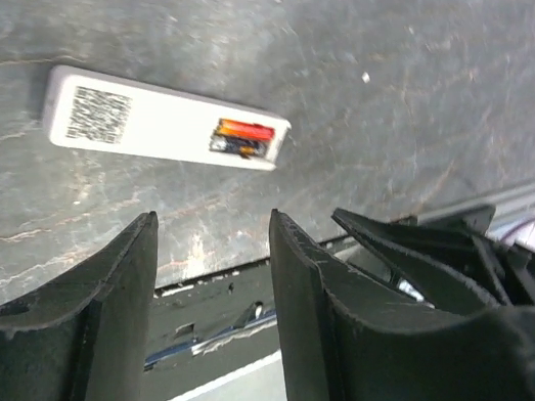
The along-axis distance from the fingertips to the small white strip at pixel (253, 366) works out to 4.1 centimetres.
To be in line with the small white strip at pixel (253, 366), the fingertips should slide 3.4 centimetres to the right.
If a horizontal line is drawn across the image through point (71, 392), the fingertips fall above it.
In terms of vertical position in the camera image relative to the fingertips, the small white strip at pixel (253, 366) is further down.
